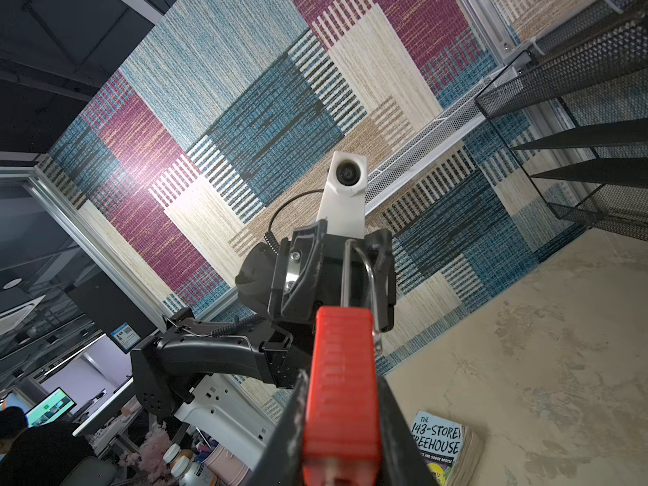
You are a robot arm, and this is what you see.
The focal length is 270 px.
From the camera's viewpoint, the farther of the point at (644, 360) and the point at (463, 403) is the point at (463, 403).
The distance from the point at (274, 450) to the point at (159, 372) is 0.420 m.
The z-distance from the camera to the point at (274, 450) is 0.065 m.
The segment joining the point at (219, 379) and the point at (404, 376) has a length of 0.414 m.
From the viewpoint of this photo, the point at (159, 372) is 0.402 m away.
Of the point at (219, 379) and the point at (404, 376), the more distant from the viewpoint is the point at (404, 376).
